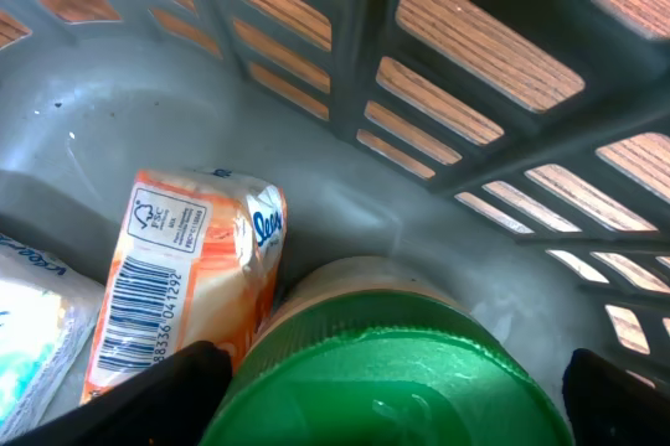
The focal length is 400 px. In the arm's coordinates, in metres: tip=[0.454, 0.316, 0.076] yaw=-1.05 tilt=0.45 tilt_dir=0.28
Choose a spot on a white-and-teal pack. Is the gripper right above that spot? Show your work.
White-and-teal pack: at (25, 335)
Where the gripper would land: (389, 366)
Error right in the image ≈ -0.098 m
Error up in the image ≈ 0.002 m
Image right, in the arm's axes = (cos(yaw), sin(yaw)) = (cos(-1.05), sin(-1.05)) = (0.498, -0.867)
Image up, in the arm's axes = (-sin(yaw), cos(yaw)) = (0.867, 0.498)
Move = error right × image right + error up × image up = -0.098 × (0.498, -0.867) + 0.002 × (0.867, 0.498) = (-0.047, 0.086) m
Goal = tip + move = (0.454, 0.316) + (-0.047, 0.086) = (0.407, 0.402) m
Length of the move = √((-0.047)² + 0.086²) = 0.098 m
Lined up (within 0.02 m)? 0.098 ≥ 0.02, so no
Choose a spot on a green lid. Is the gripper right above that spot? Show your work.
Green lid: at (366, 403)
Where the gripper would land: (389, 366)
Error right in the image ≈ -0.008 m
Error up in the image ≈ 0.007 m, after correcting for the viewing angle (in raw pixels, the point is below the landing spot)
Image right, in the arm's axes = (cos(yaw), sin(yaw)) = (cos(-1.05), sin(-1.05)) = (0.498, -0.867)
Image up, in the arm's axes = (-sin(yaw), cos(yaw)) = (0.867, 0.498)
Move = error right × image right + error up × image up = -0.008 × (0.498, -0.867) + 0.007 × (0.867, 0.498) = (0.002, 0.010) m
Goal = tip + move = (0.454, 0.316) + (0.002, 0.010) = (0.456, 0.326) m
Length of the move = √(0.002² + 0.010²) = 0.010 m
Lined up (within 0.02 m)? 0.010 < 0.02, so yes
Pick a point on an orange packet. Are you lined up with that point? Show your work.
Orange packet: at (181, 285)
Where the gripper would land: (389, 366)
Error right in the image ≈ -0.046 m
Error up in the image ≈ 0.020 m
Image right, in the arm's axes = (cos(yaw), sin(yaw)) = (cos(-1.05), sin(-1.05)) = (0.498, -0.867)
Image up, in the arm's axes = (-sin(yaw), cos(yaw)) = (0.867, 0.498)
Move = error right × image right + error up × image up = -0.046 × (0.498, -0.867) + 0.020 × (0.867, 0.498) = (-0.006, 0.050) m
Goal = tip + move = (0.454, 0.316) + (-0.006, 0.050) = (0.448, 0.366) m
Length of the move = √((-0.006)² + 0.050²) = 0.050 m
Lined up (within 0.02 m)? 0.050 ≥ 0.02, so no
